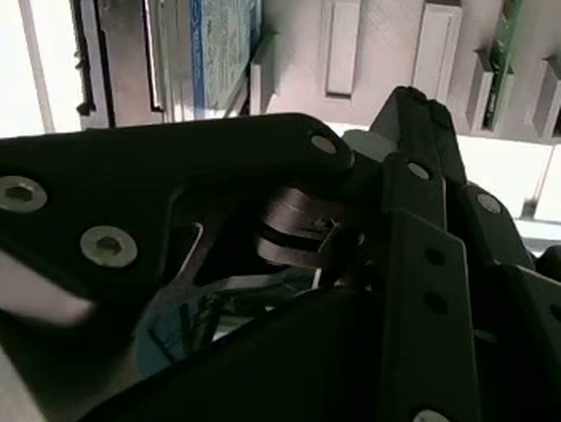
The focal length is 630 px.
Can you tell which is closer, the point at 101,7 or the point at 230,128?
the point at 230,128

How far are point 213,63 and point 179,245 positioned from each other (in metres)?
0.14

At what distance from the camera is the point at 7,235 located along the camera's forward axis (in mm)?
75

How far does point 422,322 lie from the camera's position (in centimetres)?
8.0

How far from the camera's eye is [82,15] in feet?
0.54

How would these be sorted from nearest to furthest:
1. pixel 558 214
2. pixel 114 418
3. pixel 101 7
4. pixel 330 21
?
pixel 114 418 < pixel 101 7 < pixel 330 21 < pixel 558 214

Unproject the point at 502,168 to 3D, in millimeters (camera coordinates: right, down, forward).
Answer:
(126, -24, 345)

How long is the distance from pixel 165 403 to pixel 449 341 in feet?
0.11

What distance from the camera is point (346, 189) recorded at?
11.3 centimetres

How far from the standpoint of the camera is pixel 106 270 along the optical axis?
0.08 metres

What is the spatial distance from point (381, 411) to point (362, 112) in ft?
0.89

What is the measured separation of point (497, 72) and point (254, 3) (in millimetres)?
118

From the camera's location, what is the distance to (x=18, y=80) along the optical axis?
35.8cm

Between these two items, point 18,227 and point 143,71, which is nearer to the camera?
point 18,227

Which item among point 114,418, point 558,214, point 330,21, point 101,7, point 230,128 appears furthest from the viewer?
point 558,214

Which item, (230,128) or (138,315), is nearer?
(138,315)

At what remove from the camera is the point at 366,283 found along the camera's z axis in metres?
0.10

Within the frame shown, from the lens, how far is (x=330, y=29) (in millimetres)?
298

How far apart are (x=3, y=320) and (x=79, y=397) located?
1.3 centimetres

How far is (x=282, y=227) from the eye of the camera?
0.11m

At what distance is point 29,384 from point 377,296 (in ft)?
0.14

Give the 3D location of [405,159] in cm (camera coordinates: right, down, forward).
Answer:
(2.4, -1.0, 12.0)

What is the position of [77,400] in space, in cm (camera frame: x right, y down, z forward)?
(-2.2, 2.1, 7.4)
